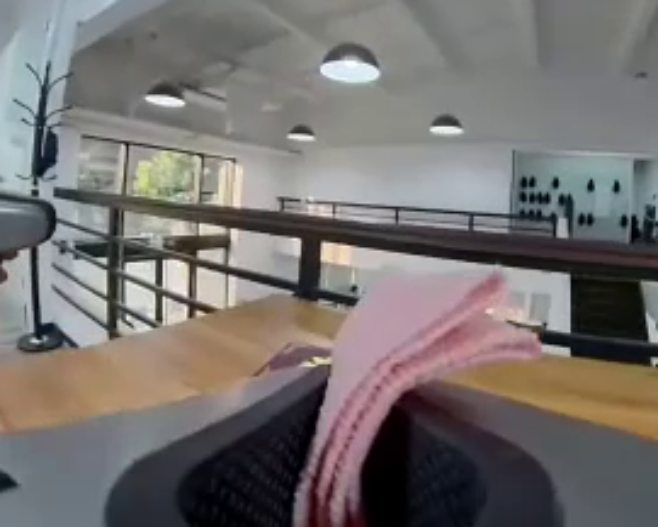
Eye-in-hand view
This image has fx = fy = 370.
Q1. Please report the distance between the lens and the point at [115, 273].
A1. 180.8 centimetres.

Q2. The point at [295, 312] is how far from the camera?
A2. 87.3 centimetres.

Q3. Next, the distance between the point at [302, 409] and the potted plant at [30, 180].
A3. Not in view.

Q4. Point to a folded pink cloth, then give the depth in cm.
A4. [392, 353], 8.3 centimetres

